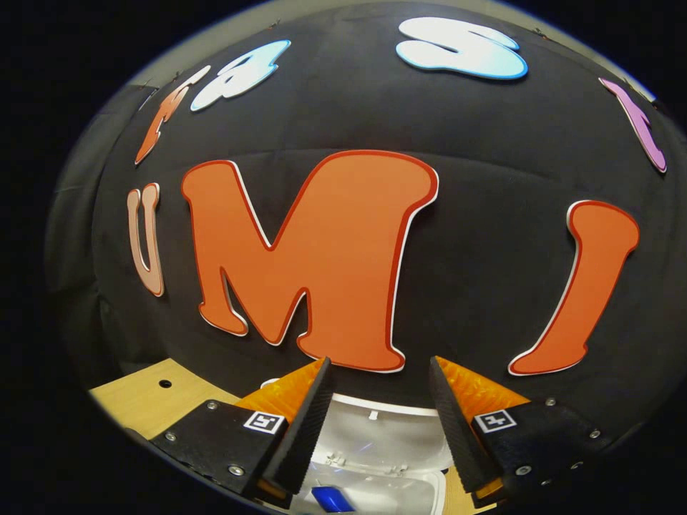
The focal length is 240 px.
depth offset the spot at pixel (207, 323) relative to the spot at pixel (333, 327):
100 millimetres
depth offset the spot at pixel (222, 327) relative to the spot at pixel (346, 109):
149 millimetres
distance camera to the spot at pixel (337, 171):
217 millimetres
